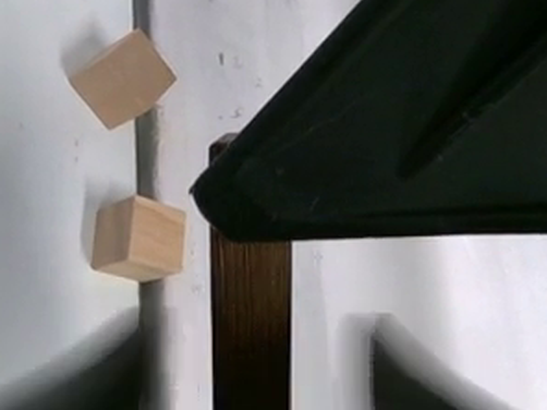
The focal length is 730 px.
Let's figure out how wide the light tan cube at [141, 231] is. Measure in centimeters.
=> 4.1 centimetres
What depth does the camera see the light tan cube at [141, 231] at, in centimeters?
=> 31.7 centimetres
